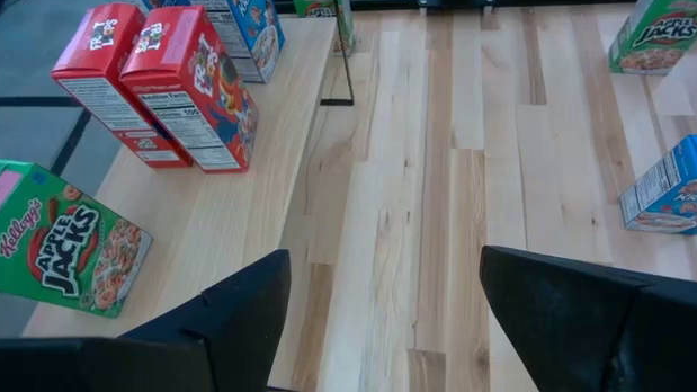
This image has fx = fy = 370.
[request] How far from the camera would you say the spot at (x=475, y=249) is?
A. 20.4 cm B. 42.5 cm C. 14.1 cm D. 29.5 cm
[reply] B.
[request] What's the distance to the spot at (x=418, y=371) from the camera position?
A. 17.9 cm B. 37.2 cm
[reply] B.
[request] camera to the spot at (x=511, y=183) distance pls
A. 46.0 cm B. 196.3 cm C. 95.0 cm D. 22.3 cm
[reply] A.
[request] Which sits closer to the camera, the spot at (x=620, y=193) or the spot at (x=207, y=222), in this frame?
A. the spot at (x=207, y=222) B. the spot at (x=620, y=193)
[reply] A.
